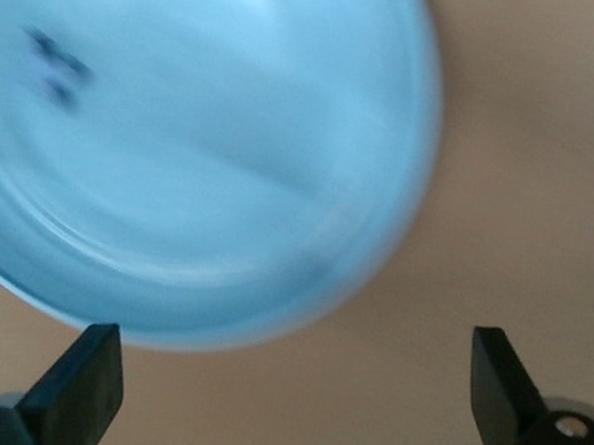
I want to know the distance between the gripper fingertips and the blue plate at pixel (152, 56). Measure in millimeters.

Roughly 124 millimeters.

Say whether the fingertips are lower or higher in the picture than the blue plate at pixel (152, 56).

Lower.

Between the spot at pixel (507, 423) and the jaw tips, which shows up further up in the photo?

The jaw tips.

